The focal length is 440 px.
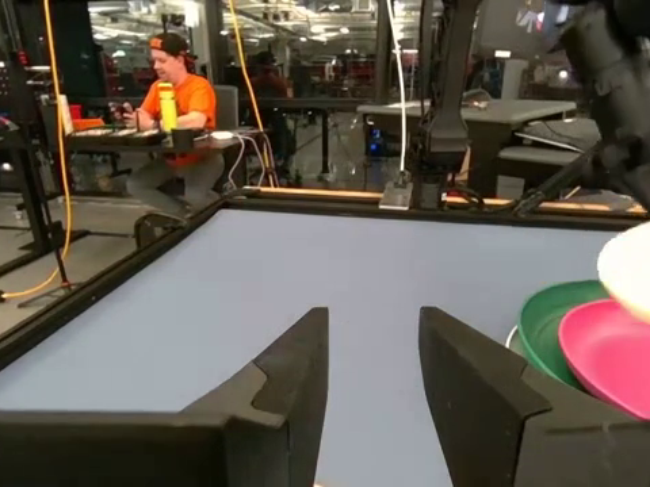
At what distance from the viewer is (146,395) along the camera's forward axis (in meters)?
0.345

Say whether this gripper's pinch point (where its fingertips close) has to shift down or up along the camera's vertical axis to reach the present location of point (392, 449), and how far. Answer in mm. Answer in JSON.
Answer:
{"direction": "down", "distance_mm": 121}

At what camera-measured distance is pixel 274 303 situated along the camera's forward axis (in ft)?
1.575

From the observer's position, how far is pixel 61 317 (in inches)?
17.43

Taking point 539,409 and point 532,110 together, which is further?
point 532,110

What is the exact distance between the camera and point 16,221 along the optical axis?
3282mm

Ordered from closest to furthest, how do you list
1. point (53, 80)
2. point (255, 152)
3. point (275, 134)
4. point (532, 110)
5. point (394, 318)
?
point (394, 318)
point (532, 110)
point (53, 80)
point (255, 152)
point (275, 134)

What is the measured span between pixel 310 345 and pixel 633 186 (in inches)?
15.71

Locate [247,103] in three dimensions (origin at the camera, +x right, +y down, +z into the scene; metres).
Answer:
(-0.604, -1.088, 3.422)

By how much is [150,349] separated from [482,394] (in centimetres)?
38.8

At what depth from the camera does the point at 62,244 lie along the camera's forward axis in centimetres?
267.4

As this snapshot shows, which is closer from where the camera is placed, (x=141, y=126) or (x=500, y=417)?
(x=500, y=417)

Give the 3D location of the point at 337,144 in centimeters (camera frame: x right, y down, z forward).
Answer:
(10.2, -78.2, 346.2)

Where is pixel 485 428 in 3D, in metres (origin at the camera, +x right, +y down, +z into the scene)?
(0.026, 0.030, 0.069)

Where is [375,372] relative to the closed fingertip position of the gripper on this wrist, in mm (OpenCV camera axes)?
(32, 90, 262)

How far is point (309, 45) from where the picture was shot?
3.471 metres

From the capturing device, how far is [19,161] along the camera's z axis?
2432mm

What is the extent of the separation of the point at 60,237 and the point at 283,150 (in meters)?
1.676

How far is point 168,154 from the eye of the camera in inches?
88.44

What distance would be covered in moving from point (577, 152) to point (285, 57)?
118.01 inches

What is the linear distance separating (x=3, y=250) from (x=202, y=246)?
2860 millimetres

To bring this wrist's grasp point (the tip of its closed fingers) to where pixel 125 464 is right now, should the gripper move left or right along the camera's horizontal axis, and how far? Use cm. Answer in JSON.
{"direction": "left", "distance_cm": 2.8}

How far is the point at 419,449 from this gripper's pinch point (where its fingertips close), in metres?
0.229

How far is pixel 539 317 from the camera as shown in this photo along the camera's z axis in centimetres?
38.4

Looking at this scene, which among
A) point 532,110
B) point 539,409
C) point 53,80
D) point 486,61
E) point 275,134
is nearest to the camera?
point 539,409

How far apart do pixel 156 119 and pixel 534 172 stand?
202.8 cm

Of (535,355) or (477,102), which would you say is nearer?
(535,355)
